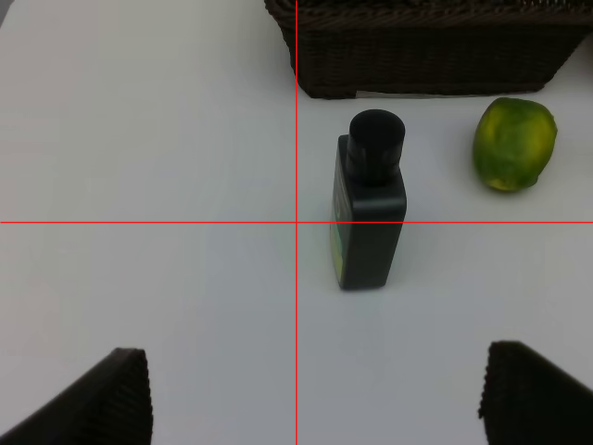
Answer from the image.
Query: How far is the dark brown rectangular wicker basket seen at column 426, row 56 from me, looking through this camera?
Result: 484 mm
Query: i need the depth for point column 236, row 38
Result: 586 mm
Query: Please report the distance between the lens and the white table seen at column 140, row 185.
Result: 468 mm
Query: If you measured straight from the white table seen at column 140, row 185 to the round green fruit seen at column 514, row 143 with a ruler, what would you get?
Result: 300 mm
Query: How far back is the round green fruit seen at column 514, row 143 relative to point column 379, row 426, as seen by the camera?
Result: 77 mm
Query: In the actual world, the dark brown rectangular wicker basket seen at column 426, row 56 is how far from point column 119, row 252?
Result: 300 mm
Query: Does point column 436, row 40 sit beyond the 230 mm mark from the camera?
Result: yep
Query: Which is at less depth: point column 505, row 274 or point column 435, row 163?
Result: point column 505, row 274
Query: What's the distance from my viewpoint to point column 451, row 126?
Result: 515 mm
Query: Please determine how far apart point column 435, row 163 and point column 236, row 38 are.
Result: 250 mm
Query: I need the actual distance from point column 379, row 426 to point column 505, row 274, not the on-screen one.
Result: 153 mm
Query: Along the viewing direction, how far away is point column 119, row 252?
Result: 430 mm
